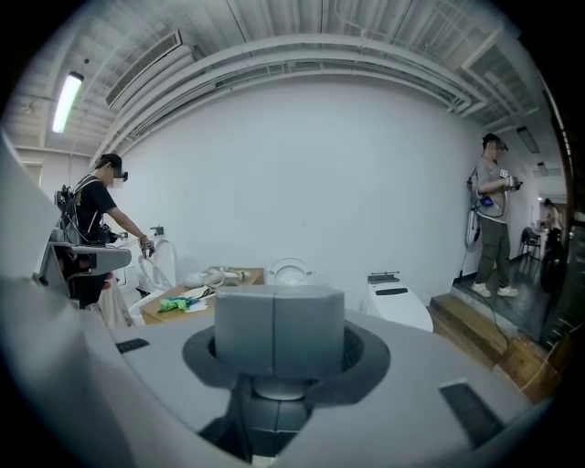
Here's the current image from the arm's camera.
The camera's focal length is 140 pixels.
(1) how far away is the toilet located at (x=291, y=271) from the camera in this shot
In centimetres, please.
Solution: Maybe 97.4 cm.
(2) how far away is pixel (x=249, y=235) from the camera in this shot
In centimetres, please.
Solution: Maybe 120.1 cm.
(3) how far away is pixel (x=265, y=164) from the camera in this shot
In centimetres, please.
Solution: Maybe 110.7 cm.
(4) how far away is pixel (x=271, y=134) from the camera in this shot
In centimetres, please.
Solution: Maybe 106.5 cm.
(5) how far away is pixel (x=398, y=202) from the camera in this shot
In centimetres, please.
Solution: Maybe 102.0 cm.
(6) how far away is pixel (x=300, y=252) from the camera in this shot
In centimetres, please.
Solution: Maybe 117.2 cm.
